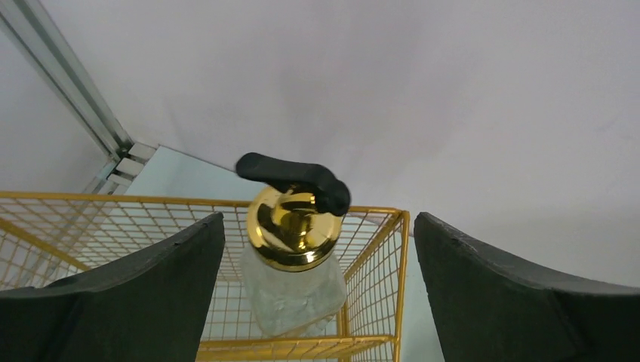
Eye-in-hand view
Q1. What's the distance between the surface at (544, 182) and the surface at (200, 183)? Roughly is fine.
A1. 40 centimetres

Q2. What is the depth value of the surface at (459, 40)? Roughly is fine.
A2. 21 centimetres

Q3. depth of the surface at (200, 183)
Roughly is fine.
A3. 44 centimetres

Q4. For this image, determine the depth of the surface at (413, 135). Roughly is fine.
A4. 29 centimetres

Q5. What's the camera depth reading for the surface at (544, 182)? Roughly is fine.
A5. 28 centimetres

Q6. Depth of the surface at (453, 335) from the viewer? Roughly is fine.
A6. 11 centimetres

Q7. The surface at (142, 338) vs the surface at (231, 80), which is nearer the lens?
A7. The surface at (142, 338)

